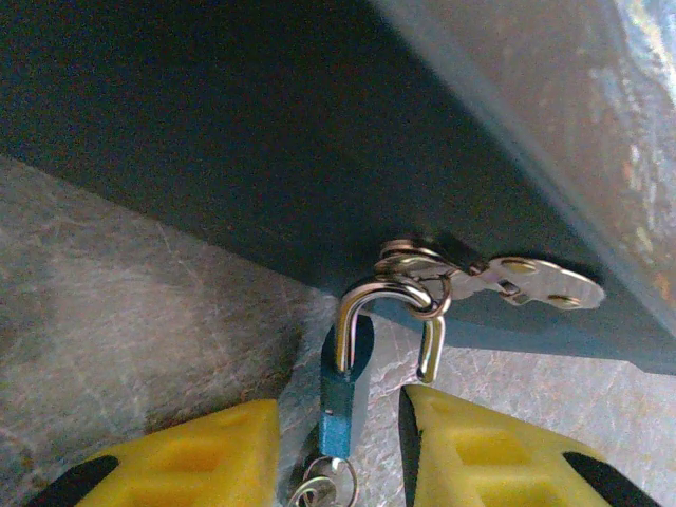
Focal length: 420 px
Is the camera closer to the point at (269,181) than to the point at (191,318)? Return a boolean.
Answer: true
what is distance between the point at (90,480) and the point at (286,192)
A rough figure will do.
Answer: 51 millimetres
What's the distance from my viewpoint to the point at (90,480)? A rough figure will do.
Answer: 60 millimetres
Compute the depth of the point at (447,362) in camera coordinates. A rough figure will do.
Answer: 152 millimetres
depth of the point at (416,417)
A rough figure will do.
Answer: 77 millimetres
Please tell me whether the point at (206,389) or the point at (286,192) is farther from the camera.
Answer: the point at (206,389)
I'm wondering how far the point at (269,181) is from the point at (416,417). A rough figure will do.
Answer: 50 millimetres
